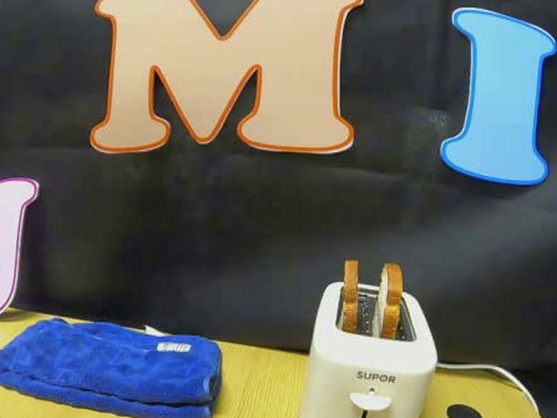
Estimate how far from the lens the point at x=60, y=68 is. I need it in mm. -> About 575 mm.
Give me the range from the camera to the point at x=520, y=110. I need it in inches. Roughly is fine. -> Depth: 19 in.
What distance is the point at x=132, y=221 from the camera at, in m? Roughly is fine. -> 0.64 m.
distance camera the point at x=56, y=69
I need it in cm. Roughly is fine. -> 58 cm or so.
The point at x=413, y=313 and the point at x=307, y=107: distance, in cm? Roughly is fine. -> That's roughly 35 cm.
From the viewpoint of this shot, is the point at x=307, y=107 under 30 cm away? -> no
